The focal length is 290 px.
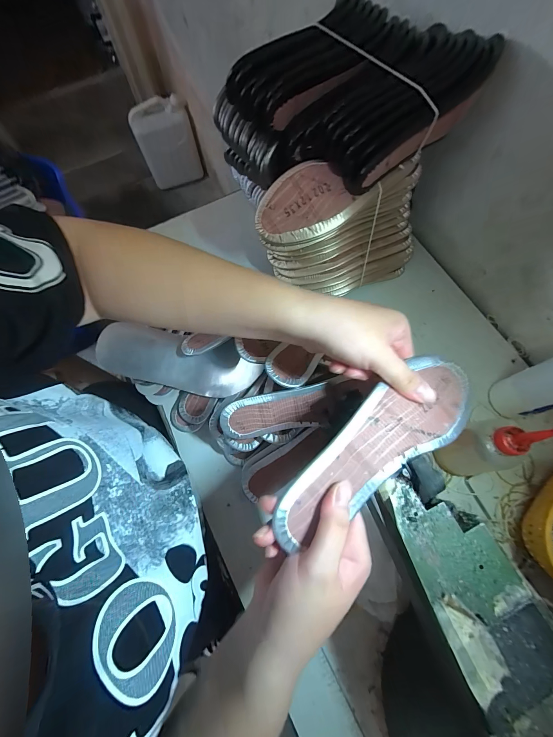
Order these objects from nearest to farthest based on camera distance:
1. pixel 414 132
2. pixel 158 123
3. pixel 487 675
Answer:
1. pixel 487 675
2. pixel 414 132
3. pixel 158 123

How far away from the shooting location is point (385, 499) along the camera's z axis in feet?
0.758

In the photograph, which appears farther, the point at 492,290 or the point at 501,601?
the point at 492,290

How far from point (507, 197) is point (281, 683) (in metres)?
0.544

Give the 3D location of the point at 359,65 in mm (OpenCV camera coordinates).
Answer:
(84, -308, 298)

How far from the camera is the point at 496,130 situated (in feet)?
1.110

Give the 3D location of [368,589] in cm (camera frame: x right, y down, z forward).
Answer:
(11.1, 26.7, 35.3)

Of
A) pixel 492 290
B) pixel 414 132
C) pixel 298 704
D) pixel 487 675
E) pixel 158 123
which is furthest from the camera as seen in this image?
pixel 158 123

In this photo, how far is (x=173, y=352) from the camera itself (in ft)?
1.387

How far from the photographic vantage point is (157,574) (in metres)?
0.207

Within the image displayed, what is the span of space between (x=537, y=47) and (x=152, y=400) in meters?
0.587

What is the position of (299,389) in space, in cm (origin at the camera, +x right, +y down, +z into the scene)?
(2.5, 2.4, 33.0)

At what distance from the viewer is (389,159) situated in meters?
0.294

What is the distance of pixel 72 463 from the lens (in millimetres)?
193

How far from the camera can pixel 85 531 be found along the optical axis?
197mm

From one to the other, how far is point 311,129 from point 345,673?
0.597 metres

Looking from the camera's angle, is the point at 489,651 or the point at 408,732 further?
the point at 408,732

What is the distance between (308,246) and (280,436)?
0.252m

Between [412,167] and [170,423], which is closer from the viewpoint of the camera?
[412,167]

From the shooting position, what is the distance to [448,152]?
1.260ft

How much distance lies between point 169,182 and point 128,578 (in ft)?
5.999

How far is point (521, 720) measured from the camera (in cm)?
18.5

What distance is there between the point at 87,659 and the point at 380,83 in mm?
484
